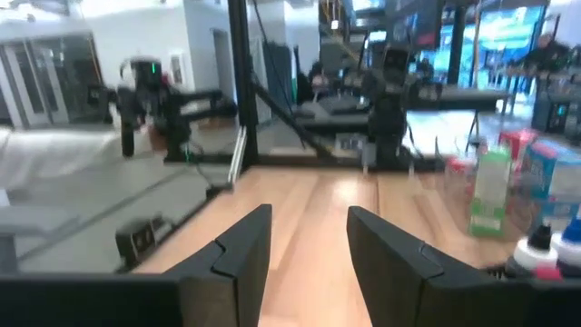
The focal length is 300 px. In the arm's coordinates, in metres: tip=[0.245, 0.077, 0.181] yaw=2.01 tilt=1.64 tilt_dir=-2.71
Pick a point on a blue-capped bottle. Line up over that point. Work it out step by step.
Blue-capped bottle: pixel (566, 241)
Where the gripper would land: below the picture
Error right in the picture ~ 0.227 m
Error up in the picture ~ 0.126 m
Picture right, in the arm's axes = (cos(yaw), sin(yaw)) = (cos(2.01), sin(2.01)) = (-0.425, 0.905)
Picture up, in the arm's axes = (-sin(yaw), cos(yaw)) = (-0.905, -0.425)
Move = error right * picture right + error up * picture up = 0.227 * (-0.425, 0.905) + 0.126 * (-0.905, -0.425) = (-0.211, 0.152) m
New position = tip + move = (0.245, 0.077) + (-0.211, 0.152) = (0.034, 0.229) m
Distance to move = sqrt((-0.211)**2 + 0.152**2) = 0.260 m
Lined up to begin with (within 0.02 m)? 0.260 >= 0.02, so no
